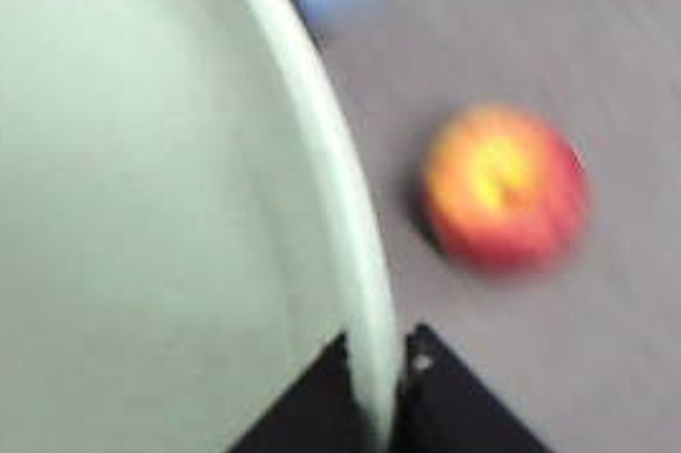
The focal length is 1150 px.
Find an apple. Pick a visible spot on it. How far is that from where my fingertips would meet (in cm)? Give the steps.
Where the fingertips would meet: pixel (385, 365), depth ~ 13.3 cm
Apple: pixel (505, 180), depth ~ 50.5 cm
Ahead = object depth - fingertip depth = 50.5 - 13.3 = 37.2 cm
Right of the fingertips ~ 5.3 cm
Down from the fingertips ~ -0.6 cm
Total distance = sqrt(ahead**2 + right**2 + down**2) = sqrt(37.2**2 + 5.3**2 + (-0.6)**2) = 37.6 cm
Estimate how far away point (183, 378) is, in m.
0.167
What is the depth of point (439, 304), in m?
0.542
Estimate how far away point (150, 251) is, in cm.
17.0
